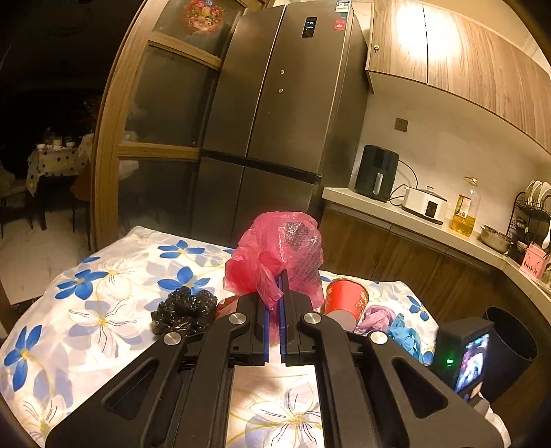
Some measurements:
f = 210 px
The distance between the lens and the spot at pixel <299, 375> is 21.0 cm.
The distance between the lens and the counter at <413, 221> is 75.1 cm.
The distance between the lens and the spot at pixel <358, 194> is 113.3 cm.
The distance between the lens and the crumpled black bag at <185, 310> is 21.1 cm.
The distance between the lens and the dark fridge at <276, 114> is 84.9 cm.
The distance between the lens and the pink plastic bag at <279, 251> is 12.2 cm.
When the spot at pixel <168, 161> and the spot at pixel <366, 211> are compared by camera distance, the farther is the spot at pixel <168, 161>.
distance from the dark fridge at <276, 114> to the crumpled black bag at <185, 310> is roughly 87.1 cm
